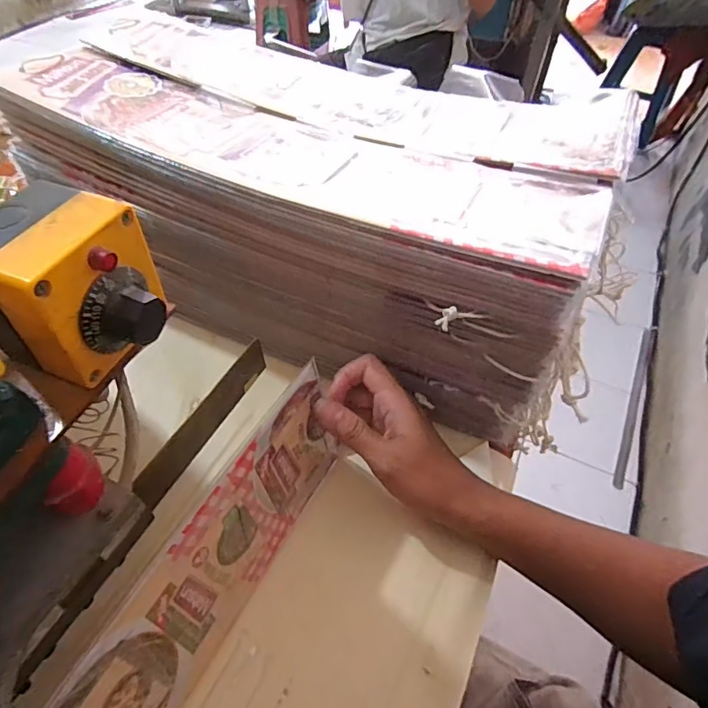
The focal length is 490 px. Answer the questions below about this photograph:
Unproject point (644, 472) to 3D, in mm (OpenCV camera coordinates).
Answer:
(754, 308, 1348)

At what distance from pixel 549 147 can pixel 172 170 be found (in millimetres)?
319

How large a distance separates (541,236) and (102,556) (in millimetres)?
341

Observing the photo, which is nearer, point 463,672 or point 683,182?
point 463,672

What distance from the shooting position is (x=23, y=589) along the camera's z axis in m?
0.24

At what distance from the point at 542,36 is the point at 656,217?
3.097 ft

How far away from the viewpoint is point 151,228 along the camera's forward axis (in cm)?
46.7

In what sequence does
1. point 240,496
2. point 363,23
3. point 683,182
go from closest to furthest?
point 240,496
point 363,23
point 683,182

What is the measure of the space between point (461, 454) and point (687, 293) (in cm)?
150.1

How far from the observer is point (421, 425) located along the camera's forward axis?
391 mm

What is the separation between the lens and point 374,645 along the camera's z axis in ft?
1.21

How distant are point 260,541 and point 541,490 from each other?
1.18 m

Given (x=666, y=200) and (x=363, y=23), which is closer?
(x=363, y=23)

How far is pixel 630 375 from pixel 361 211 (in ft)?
5.26

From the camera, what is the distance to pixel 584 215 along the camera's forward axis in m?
0.35

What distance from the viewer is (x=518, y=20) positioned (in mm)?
1948

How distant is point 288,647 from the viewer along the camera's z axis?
0.36m

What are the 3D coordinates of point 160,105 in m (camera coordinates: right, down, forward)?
(-0.186, -0.238, 0.449)

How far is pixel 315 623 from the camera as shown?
0.37m

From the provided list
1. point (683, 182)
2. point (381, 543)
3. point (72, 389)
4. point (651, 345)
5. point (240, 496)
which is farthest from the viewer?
point (683, 182)

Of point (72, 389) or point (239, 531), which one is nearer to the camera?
point (72, 389)

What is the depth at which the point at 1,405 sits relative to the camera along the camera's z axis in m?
0.23

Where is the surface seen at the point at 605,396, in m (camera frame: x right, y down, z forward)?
(0.762, 0.128, 1.557)
